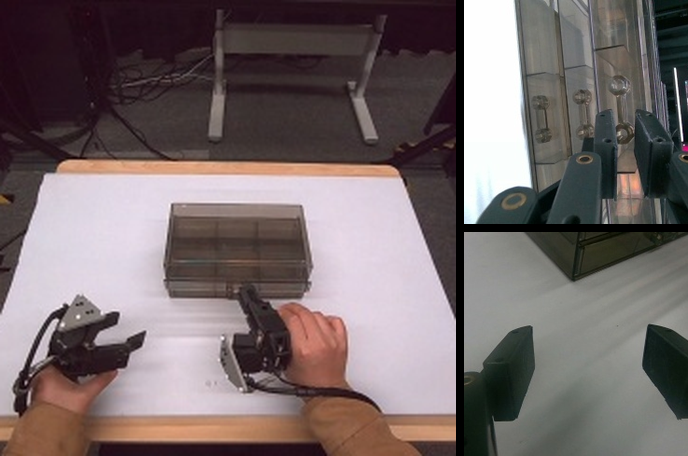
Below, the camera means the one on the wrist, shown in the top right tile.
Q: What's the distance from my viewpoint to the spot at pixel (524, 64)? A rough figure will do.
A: 17 cm.
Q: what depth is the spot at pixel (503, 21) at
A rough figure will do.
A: 16 cm.
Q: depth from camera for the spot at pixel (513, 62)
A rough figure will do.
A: 17 cm.
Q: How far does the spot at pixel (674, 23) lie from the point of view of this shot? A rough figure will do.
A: 130 cm.
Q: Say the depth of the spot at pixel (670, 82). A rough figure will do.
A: 149 cm.
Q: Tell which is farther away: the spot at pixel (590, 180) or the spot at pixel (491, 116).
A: The spot at pixel (491, 116).
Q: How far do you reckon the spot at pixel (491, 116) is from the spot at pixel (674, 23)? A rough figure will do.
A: 149 cm.
